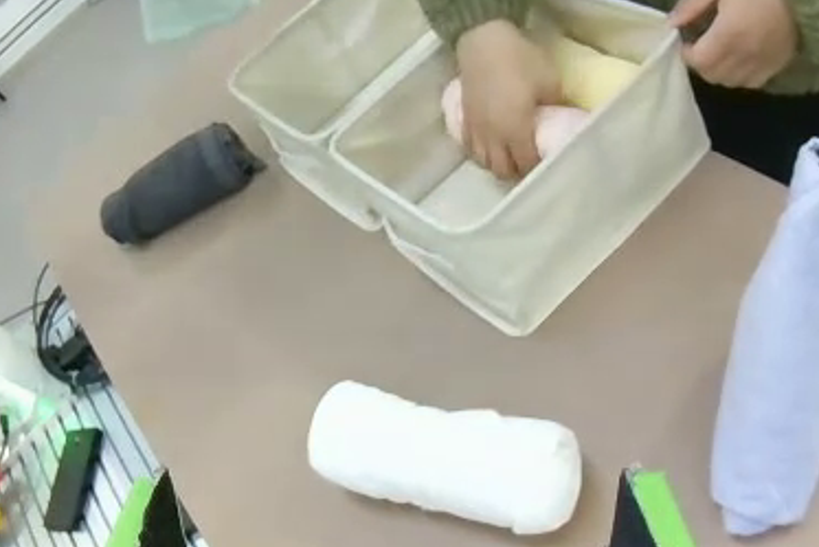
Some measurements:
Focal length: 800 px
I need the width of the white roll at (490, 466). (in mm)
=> Somewhere near 75 millimeters.
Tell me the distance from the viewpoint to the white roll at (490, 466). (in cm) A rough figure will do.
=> That's 55 centimeters.
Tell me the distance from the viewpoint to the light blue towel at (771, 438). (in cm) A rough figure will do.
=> Estimated at 48 centimeters.
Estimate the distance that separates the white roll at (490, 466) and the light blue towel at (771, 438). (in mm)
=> Estimated: 198 millimeters.
